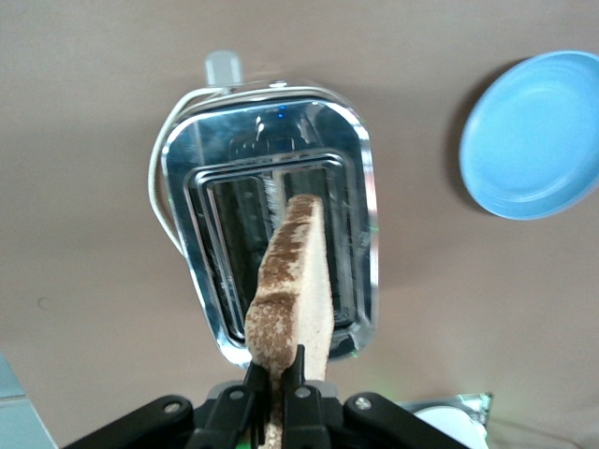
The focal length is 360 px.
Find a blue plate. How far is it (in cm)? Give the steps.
Pixel: (529, 149)
Endpoints: (529, 59), (529, 219)
Size in pixels = 219 − 59 = 160 px
True size ≈ 19.7 cm
Distance = focal length × true size ÷ size in pixels = 360 × 19.7 ÷ 160 = 44.3 cm
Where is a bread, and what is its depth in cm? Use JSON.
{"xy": [290, 312], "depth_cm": 13.9}
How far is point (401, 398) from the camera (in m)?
0.633
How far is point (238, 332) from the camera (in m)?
0.315
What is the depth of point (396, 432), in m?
0.096
